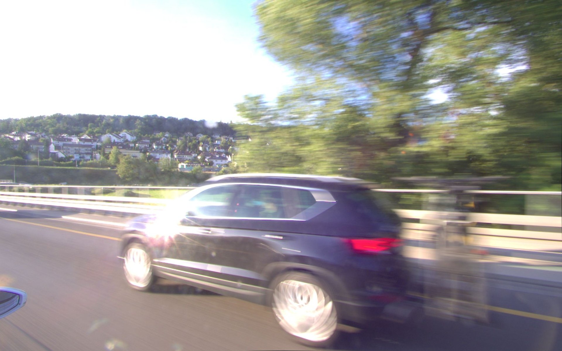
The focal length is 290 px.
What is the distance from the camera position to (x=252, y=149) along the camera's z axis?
18.4 m

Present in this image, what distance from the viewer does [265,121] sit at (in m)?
19.7

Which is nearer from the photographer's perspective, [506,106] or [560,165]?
[560,165]

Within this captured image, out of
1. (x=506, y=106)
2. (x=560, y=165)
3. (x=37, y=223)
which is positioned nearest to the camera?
(x=37, y=223)

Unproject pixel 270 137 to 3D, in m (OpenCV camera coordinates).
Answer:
(-0.70, -2.62, 18.18)

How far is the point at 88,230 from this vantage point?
9.06 meters

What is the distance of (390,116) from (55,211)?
60.8ft

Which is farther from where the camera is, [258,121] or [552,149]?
[552,149]

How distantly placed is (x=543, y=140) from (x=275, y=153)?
1611 centimetres

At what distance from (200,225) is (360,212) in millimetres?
1856

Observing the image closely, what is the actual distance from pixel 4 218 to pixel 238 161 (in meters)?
11.4

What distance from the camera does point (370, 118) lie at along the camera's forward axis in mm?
19383

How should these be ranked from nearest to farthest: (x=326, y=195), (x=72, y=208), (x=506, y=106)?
(x=326, y=195), (x=72, y=208), (x=506, y=106)

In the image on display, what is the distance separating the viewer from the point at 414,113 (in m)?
17.8

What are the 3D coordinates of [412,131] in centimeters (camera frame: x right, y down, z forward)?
(877, -317, 1925)

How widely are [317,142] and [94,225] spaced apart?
36.1ft

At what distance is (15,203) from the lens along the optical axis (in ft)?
60.2

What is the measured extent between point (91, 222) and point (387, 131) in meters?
15.4

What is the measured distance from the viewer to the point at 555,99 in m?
25.4

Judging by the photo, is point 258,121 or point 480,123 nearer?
point 480,123

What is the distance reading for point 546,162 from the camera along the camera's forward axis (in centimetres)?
1575

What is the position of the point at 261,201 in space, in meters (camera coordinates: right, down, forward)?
(-0.20, 0.20, 2.91)

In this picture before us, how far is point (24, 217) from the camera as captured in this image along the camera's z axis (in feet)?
41.3
